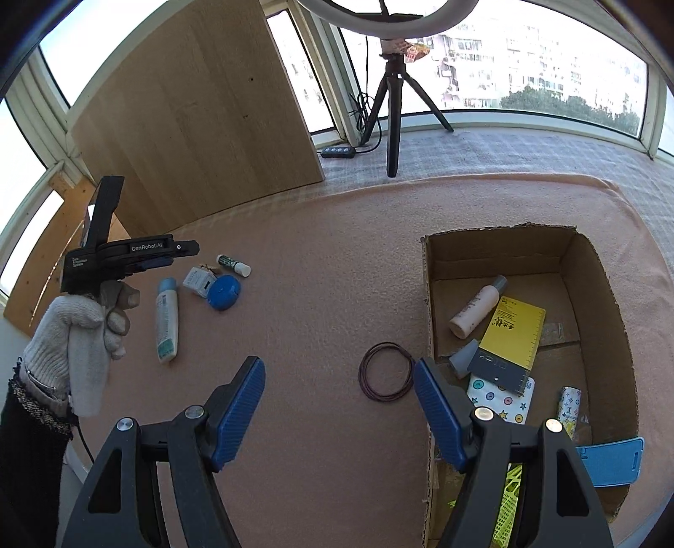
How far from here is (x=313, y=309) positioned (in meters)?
0.278

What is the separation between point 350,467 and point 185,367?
0.242 meters

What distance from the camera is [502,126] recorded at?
0.369 meters

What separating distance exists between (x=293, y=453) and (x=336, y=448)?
0.136 feet

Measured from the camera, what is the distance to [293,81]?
37.7cm

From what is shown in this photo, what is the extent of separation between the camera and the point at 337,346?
9.76 inches

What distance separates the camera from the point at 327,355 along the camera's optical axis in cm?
24.6

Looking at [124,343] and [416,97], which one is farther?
[416,97]

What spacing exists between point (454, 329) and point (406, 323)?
49 mm

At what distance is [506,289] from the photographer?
21.7 centimetres

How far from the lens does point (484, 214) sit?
274mm

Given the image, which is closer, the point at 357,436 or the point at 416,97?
the point at 357,436

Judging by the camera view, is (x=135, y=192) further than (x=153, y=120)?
Yes

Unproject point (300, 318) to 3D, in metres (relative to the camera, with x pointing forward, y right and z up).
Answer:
(0.277, -0.040, -0.028)

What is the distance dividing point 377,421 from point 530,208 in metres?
0.314

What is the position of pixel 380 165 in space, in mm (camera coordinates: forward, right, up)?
(389, 69, 210)

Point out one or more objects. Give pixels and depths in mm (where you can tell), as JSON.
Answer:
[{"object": "cream bottle", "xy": [478, 305], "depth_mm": 196}, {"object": "wooden board", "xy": [194, 126], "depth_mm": 327}, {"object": "yellow booklet", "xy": [511, 332], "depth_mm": 181}, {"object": "ring-light tripod", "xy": [394, 105]}, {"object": "cardboard box", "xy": [607, 304]}, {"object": "blue phone case", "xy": [610, 459]}]

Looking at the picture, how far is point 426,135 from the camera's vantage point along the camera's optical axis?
407 millimetres
